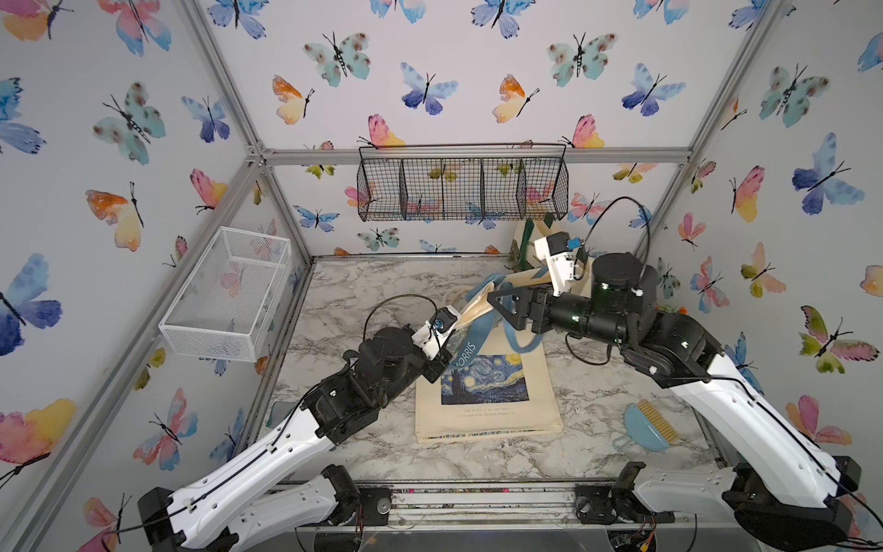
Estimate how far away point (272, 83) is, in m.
0.84
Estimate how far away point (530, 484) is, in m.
0.80
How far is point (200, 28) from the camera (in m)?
0.72
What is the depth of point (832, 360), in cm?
60.9
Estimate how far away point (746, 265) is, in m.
0.79
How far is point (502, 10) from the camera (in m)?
0.73
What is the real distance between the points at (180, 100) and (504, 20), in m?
0.70
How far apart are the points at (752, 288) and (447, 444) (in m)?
0.79
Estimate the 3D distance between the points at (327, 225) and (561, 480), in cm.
101.4
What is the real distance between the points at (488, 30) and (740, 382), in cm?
80.8
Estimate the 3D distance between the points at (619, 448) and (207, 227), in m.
1.07
